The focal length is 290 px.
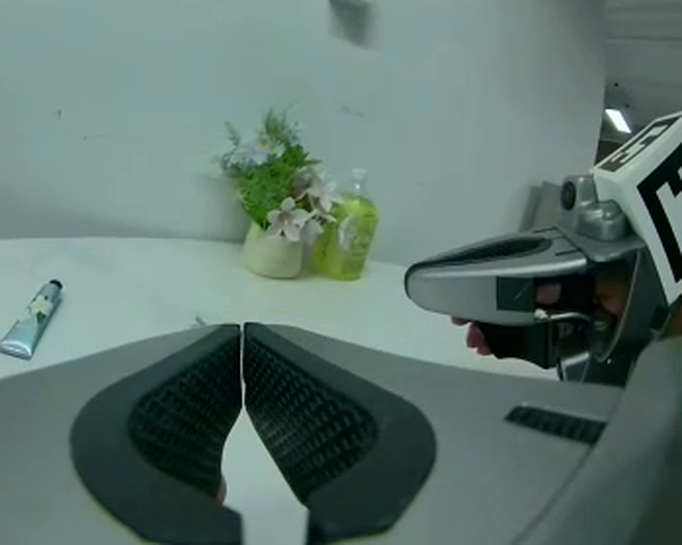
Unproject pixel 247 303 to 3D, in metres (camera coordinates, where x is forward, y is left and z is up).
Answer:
(0.427, 0.133, -0.050)

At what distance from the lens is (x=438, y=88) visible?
70.1 centimetres

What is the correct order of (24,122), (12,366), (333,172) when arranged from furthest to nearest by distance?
(333,172), (24,122), (12,366)

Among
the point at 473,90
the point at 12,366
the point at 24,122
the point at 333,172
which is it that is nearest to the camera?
the point at 12,366

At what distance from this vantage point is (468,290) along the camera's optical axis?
0.188 metres

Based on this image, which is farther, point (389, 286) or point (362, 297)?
point (389, 286)

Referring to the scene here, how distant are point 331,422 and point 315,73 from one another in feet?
2.014

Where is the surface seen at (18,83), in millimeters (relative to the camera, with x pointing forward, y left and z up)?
(230, 531, 292)

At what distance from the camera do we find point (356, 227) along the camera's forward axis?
1.724ft

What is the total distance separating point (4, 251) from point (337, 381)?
53.2 centimetres

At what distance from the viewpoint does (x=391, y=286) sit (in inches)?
24.91

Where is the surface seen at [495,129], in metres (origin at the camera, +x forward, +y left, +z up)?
(0.900, -0.529, 0.423)

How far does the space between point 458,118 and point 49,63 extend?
988 millimetres

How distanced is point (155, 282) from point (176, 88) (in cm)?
34.3

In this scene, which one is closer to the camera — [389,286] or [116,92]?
[116,92]

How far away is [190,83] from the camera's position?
39.8 cm

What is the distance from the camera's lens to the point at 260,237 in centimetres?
48.9

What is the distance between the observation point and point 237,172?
45.1 centimetres

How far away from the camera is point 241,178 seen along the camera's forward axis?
1.496ft

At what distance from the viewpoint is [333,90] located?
1.804ft

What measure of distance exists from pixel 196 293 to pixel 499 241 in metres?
0.370

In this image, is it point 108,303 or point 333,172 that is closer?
point 108,303

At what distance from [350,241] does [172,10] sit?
1.732ft
